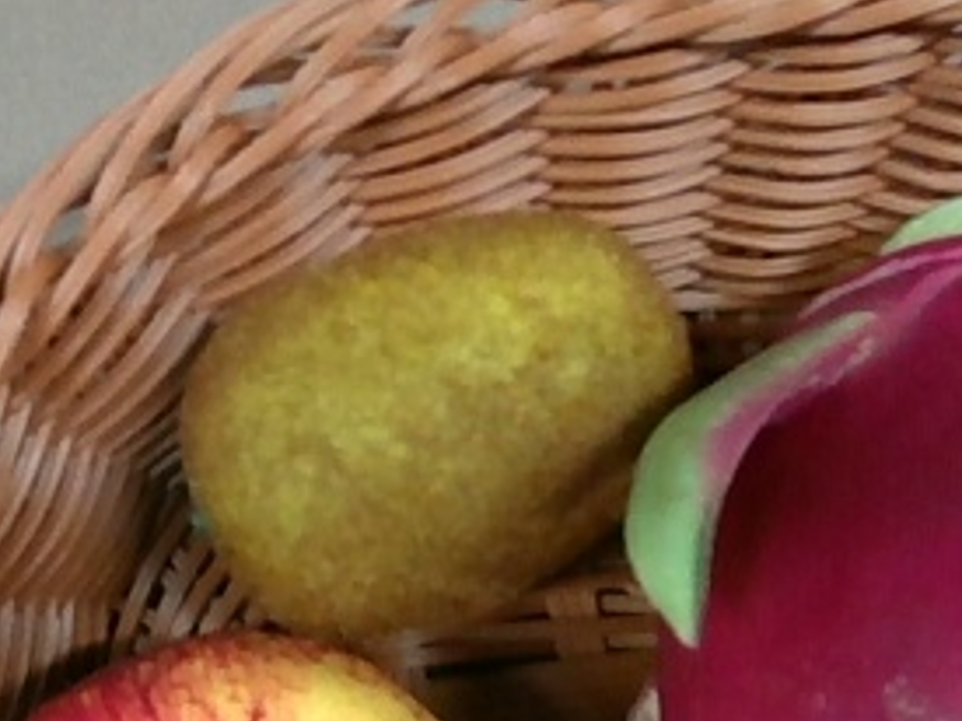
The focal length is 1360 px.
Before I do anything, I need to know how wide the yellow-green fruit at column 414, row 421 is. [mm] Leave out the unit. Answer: 65
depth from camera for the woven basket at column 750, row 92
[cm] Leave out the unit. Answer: 18
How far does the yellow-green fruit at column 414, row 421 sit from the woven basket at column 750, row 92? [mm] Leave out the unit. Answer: 67
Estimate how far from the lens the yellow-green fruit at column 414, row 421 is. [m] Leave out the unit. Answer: 0.16
